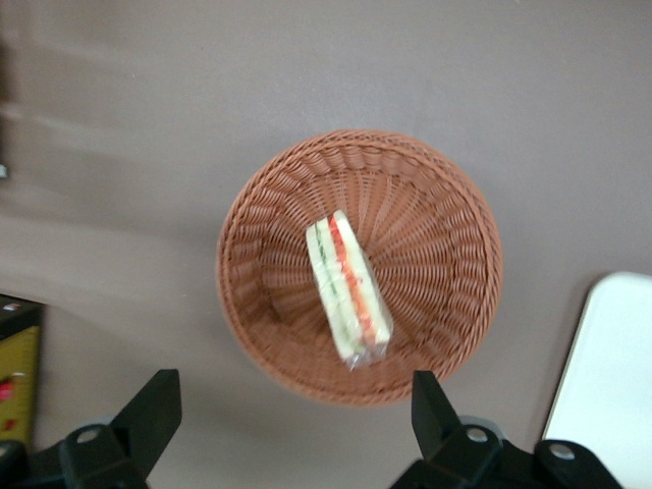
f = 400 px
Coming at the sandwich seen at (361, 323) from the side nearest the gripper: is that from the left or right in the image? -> left
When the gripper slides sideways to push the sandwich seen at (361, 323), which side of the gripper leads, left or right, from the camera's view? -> right
